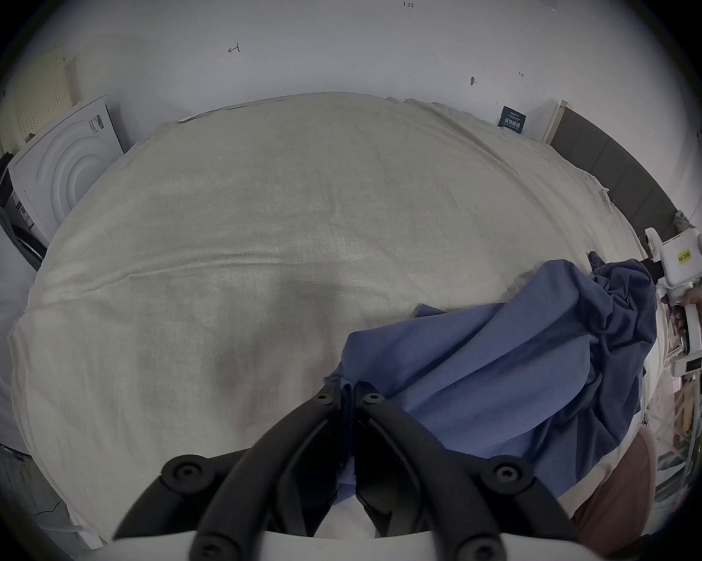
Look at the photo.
Operator: is the camera less than 60 in away from the point at (480, 120)
Yes or no?
Robot: yes
Operator: Which of the point at (423, 402) and the point at (336, 242) is at the greater distance from the camera?
Robot: the point at (336, 242)
Operator: Distance of the point at (187, 253) from the lens? A rough figure will do.
Robot: 7 in
Operator: How far does the point at (218, 164) lie from the point of view of this shot? A rough figure will do.
Robot: 11 in
Operator: Can you estimate how far the point at (187, 253) is from the point at (423, 402)? A rough figure will do.
Robot: 9 in
Operator: Find the depth of the point at (269, 342). A rough figure will do.
Robot: 5 in
Operator: please estimate depth for the point at (441, 108)
A rough figure will do.
Robot: 25 in
